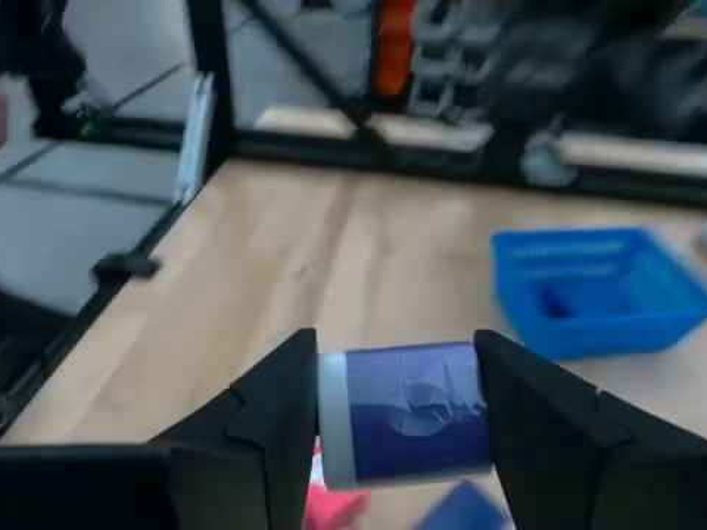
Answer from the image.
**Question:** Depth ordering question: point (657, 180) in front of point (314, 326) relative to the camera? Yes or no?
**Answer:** no

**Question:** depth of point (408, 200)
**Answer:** 55.9 cm

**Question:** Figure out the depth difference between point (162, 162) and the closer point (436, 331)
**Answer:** 21.6 cm

